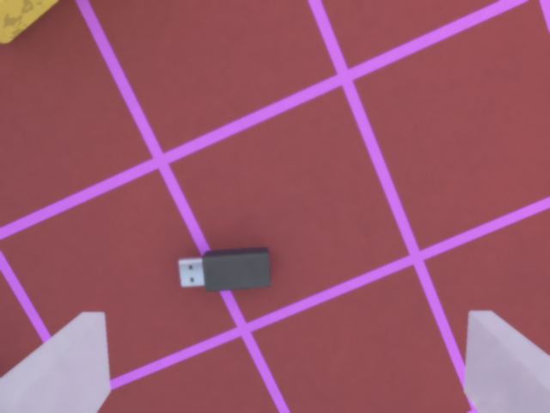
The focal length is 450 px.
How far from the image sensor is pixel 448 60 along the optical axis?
0.395 feet

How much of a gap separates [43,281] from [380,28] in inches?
4.65

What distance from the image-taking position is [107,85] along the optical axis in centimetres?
12.1

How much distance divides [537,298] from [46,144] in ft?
0.484

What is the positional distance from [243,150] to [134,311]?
0.058 meters

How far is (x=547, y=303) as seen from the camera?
0.440 ft

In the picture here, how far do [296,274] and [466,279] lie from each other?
5.0 centimetres

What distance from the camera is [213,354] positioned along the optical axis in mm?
137

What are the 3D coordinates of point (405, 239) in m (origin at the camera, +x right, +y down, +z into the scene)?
(0.037, 0.010, 0.130)

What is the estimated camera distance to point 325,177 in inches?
4.98

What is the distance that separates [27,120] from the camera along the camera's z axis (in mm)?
123

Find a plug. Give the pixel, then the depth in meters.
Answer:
(228, 269), 0.124 meters

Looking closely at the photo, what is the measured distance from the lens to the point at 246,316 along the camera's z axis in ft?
0.441

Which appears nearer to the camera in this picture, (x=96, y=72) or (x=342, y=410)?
(x=96, y=72)

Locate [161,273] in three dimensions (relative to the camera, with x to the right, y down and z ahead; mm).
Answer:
(-33, 19, 132)

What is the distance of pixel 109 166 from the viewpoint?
0.125 m
